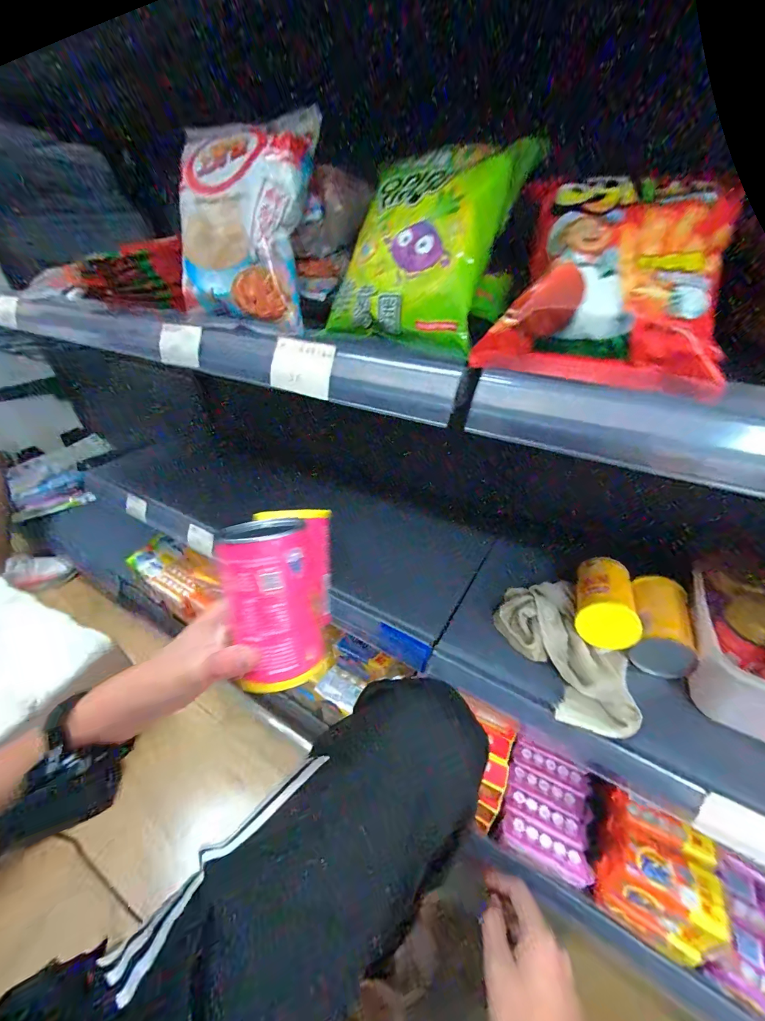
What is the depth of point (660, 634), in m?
0.45
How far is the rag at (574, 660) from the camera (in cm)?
47.6
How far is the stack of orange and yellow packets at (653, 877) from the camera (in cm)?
50.5
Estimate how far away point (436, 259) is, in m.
0.30
